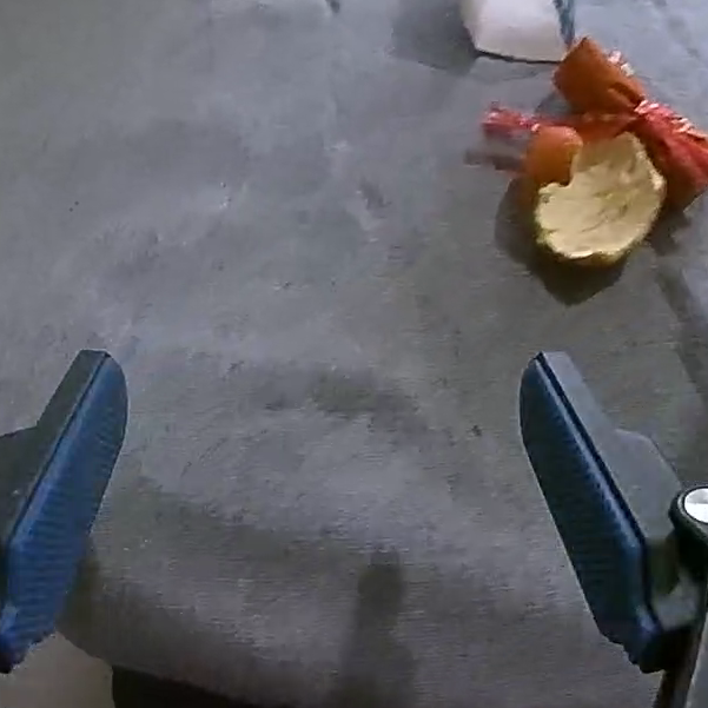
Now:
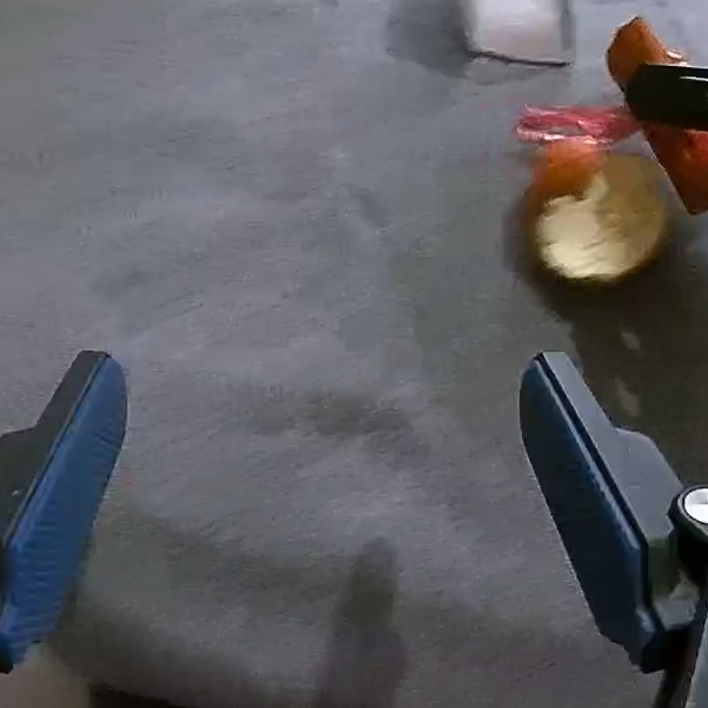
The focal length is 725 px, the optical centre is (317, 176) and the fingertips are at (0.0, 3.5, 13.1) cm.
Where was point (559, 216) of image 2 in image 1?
[556, 202]
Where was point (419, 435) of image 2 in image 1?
[422, 414]
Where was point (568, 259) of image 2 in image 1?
[566, 242]
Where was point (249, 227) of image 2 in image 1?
[255, 220]
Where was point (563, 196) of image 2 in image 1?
[561, 183]
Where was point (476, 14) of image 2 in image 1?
[479, 16]
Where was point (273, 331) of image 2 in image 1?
[278, 316]
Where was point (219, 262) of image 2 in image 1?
[225, 252]
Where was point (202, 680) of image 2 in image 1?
[209, 657]
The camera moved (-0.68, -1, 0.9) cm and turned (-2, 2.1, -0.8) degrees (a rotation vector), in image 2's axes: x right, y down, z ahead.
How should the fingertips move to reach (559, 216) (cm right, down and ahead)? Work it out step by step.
In image 1: (556, 202)
Lens distortion: small
With the camera's turn undone = (556, 202) rotated by (2, -2.1, 0.8) degrees = (527, 180)
Disparity in y = 180 - 216 = -36 px
Pixels from centre = 180 - 176 = 4 px
Depth = (focal length * move down - pixels from centre * move ahead) / disparity = (725 * (-1) - 4 * 0.9) / (-36) = (-725 - 3.6) / (-36) = -728.6 / (-36) = 20.2 cm
Right of the camera ≈ 7.0 cm
Down from the camera ≈ 1.2 cm
From the fingertips = (right, down, depth) - fingertips = (7.0, 1.2, 20.2) - (0.0, 3.5, 13.1) = (7.0, -2.3, 7.1) cm
Would the fingertips close on that exact spot? no
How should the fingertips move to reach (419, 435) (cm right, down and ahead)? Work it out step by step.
In image 1: (422, 414)
Lens distortion: large, but it has little effect on this depth
With the camera's turn undone = (422, 414) rotated by (2, -2.1, 0.8) degrees = (391, 387)
Disparity in y = 387 - 435 = -48 px
Pixels from centre = 387 - 176 = 211 px
Depth = (focal length * move down - pixels from centre * move ahead) / disparity = (725 * (-1) - 211 * 0.9) / (-48) = (-725 - 189.9) / (-48) = -914.9 / (-48) = 19.1 cm
Right of the camera ≈ 2.9 cm
Down from the camera ≈ 7.2 cm
From the fingertips = (right, down, depth) - fingertips = (2.9, 7.2, 19.1) - (0.0, 3.5, 13.1) = (2.9, 3.7, 6.0) cm
Would the fingertips close on that exact spot? no
